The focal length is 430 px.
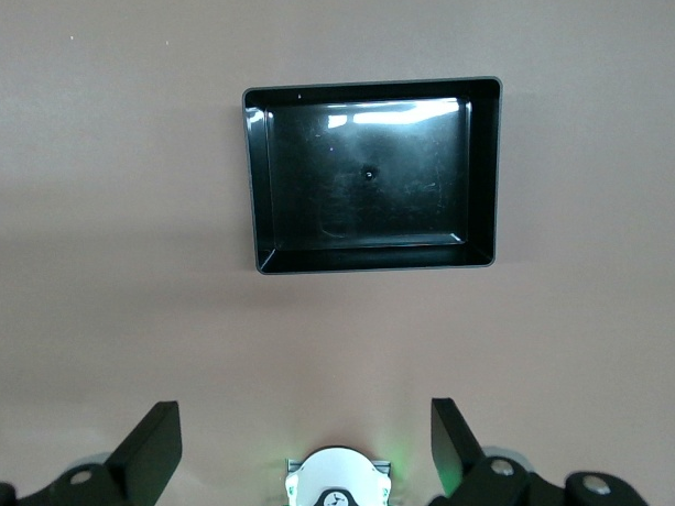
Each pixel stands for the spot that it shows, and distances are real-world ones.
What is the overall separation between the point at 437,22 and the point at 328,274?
39.7 cm

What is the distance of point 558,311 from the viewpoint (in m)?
0.68

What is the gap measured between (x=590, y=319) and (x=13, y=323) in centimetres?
95.8

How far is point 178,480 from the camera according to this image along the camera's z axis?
0.78 metres

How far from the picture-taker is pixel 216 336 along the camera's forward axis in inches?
27.90

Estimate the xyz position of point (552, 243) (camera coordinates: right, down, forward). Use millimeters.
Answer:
(332, -14, 658)

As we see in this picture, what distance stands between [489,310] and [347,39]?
466 mm

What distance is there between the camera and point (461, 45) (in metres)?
0.60

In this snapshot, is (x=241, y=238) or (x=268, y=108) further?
(x=241, y=238)

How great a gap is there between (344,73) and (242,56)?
0.15m

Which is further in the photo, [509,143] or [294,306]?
[294,306]

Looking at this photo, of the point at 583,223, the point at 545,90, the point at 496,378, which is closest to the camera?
the point at 545,90

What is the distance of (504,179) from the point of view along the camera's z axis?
638 millimetres

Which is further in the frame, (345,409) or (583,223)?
(345,409)

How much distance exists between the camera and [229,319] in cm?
70.1

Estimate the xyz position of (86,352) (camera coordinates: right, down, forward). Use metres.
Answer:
(-0.431, 0.171, 0.722)

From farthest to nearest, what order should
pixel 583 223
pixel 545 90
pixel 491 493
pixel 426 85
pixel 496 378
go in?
1. pixel 496 378
2. pixel 583 223
3. pixel 545 90
4. pixel 426 85
5. pixel 491 493

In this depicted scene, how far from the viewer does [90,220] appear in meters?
0.67

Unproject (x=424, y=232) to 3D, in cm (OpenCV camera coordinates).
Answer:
(13.4, -3.1, 66.0)

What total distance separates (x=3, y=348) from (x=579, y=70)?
1.02 metres

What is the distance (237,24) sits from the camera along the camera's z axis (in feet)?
1.96

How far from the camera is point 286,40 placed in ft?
1.97

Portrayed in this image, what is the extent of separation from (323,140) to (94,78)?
1.143 feet
